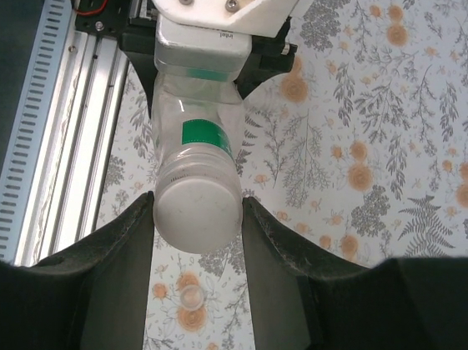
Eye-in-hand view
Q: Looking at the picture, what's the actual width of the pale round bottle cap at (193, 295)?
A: 3.2 centimeters
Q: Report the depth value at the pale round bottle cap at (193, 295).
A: 44.9 centimeters
